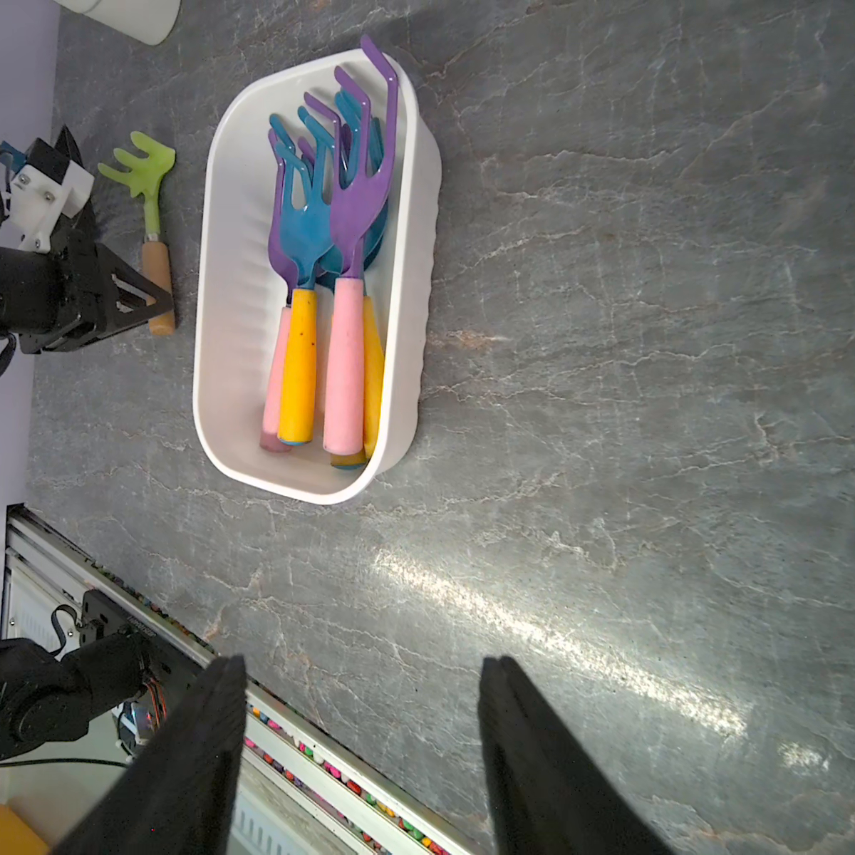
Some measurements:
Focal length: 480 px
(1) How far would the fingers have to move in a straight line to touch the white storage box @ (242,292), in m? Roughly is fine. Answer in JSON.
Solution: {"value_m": 0.31}
